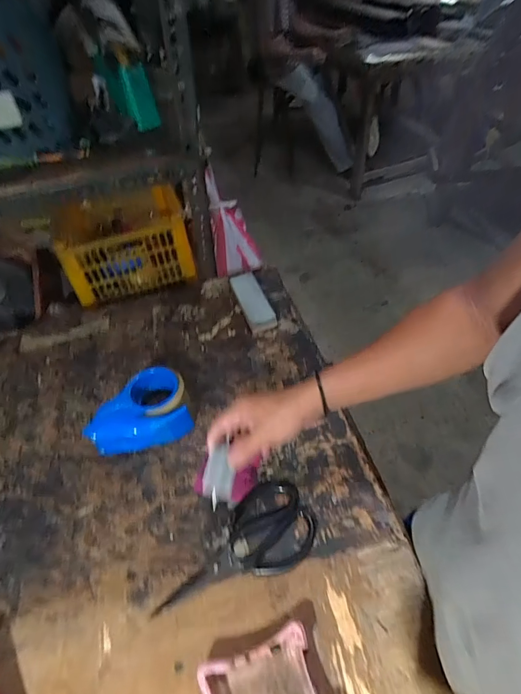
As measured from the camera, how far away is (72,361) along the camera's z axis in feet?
2.417

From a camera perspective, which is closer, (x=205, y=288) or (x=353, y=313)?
(x=205, y=288)

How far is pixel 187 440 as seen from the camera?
0.608 metres

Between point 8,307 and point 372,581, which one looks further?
point 8,307

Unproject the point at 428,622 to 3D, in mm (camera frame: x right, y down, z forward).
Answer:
(189, 310, 434)

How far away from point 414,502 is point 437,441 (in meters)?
0.241

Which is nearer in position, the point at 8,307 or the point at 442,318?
the point at 442,318

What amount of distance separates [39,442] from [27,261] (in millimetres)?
675

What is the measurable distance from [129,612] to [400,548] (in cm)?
33.9

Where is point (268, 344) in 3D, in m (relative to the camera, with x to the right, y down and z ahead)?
(0.016, -0.004, 0.727)

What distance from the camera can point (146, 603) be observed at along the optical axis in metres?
0.469

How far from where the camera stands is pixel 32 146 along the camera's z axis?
0.651m

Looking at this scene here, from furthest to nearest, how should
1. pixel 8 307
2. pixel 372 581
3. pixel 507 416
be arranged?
pixel 8 307 → pixel 372 581 → pixel 507 416

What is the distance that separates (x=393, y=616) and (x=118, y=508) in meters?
0.380

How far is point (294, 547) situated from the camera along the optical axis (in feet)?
1.626

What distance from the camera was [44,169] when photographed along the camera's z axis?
65.3cm

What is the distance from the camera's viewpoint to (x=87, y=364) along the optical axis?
2.410ft

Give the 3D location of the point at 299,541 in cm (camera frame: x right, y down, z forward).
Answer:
(5.1, 25.2, 50.0)

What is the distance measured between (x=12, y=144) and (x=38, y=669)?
2.430 feet

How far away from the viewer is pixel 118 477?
22.88 inches

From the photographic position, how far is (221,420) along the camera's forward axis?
46.9cm

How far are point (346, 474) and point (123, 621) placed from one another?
332 mm

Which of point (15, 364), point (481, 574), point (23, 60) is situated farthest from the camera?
point (15, 364)
